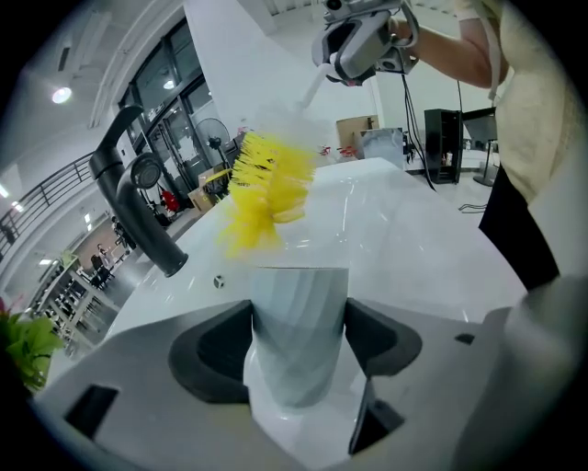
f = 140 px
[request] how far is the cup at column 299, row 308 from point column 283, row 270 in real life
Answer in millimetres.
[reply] 21 mm.
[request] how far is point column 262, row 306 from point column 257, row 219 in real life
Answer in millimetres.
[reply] 55 mm.
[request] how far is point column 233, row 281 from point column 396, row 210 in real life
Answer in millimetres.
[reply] 222 mm.
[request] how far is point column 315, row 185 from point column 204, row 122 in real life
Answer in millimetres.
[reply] 3094 mm.
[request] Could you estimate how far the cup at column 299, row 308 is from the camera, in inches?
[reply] 2.6 in.
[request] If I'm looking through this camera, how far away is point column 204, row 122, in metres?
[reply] 1.871 m.
